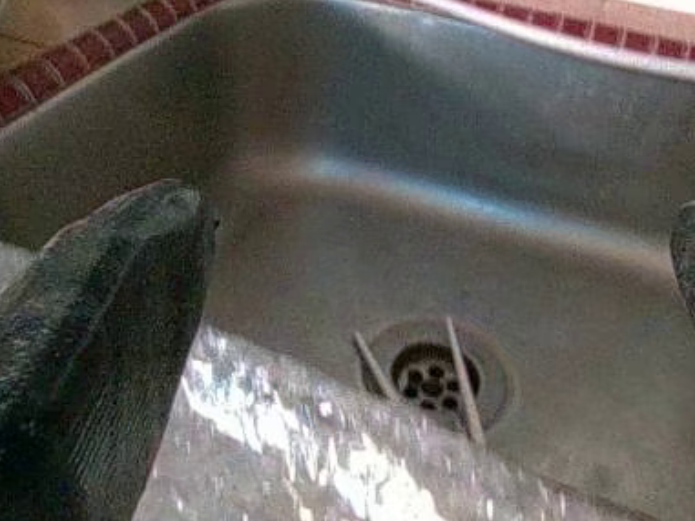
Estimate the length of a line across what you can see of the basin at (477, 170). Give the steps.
Actual size: about 21.8 cm
Opposite edges: (395, 382), (528, 42)
Size in the image = sqrt((528 - 395)^2 + (382 - 42)^2) = 365 px
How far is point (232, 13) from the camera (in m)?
0.455
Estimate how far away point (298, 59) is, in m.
0.488
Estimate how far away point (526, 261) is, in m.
0.492
